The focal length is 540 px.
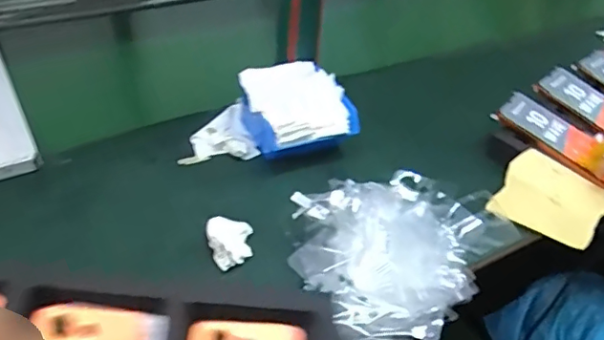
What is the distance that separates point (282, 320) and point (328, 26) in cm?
102.7

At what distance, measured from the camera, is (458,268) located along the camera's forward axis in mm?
563

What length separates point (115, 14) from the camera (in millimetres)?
1024

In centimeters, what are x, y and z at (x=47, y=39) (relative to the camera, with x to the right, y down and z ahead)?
(-45.4, -23.3, 96.7)

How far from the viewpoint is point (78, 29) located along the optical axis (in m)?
0.98

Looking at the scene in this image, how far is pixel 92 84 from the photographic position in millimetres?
1045

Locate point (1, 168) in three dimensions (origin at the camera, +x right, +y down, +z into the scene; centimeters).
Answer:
(-34.1, -0.2, 61.4)

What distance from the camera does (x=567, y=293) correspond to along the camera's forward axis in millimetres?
823

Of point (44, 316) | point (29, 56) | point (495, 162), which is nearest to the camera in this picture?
point (44, 316)

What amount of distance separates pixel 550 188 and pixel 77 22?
835 millimetres

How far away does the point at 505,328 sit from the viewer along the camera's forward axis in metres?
0.89

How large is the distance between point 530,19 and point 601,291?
141.6 cm

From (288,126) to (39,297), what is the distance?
1.144 ft

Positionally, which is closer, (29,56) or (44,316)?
(44,316)

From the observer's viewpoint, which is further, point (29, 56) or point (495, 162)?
point (29, 56)

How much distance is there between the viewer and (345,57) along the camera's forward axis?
1.44 metres

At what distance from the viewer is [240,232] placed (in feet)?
1.92

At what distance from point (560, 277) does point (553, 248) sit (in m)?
0.04

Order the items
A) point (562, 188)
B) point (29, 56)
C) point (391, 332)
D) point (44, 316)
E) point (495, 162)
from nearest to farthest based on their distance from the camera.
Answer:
1. point (44, 316)
2. point (391, 332)
3. point (562, 188)
4. point (495, 162)
5. point (29, 56)

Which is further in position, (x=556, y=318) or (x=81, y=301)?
(x=556, y=318)

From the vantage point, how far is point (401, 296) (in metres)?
0.53

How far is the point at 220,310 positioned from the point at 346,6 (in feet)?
3.34

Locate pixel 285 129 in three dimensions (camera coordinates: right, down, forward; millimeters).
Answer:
(-20, -49, 657)
